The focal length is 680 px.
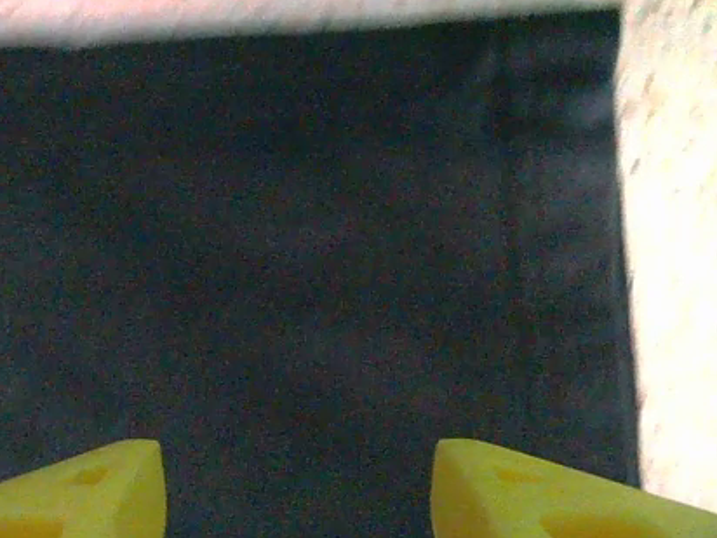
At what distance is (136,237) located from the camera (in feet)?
0.512

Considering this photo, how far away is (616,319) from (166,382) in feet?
0.358

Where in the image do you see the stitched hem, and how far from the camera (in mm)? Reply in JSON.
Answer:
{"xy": [564, 232], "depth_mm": 166}

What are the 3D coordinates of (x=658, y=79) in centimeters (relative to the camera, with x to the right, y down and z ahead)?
(7.0, -4.4, 16.3)

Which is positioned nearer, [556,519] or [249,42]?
[556,519]

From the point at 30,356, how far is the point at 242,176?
0.067 m

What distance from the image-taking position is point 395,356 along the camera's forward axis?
0.546 ft

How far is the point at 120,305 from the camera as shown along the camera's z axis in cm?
15.8

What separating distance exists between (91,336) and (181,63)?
0.068 m

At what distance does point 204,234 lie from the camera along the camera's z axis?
0.157m

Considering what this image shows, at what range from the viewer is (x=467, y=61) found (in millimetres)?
158

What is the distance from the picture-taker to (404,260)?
16.3cm

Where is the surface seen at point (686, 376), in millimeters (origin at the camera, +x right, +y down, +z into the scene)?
(79, 26, 175)

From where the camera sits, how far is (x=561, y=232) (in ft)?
0.545

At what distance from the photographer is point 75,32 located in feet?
0.489

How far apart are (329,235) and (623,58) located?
8.0 cm

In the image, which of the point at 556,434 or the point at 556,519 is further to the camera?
the point at 556,434

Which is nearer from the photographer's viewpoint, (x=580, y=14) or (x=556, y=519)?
(x=556, y=519)
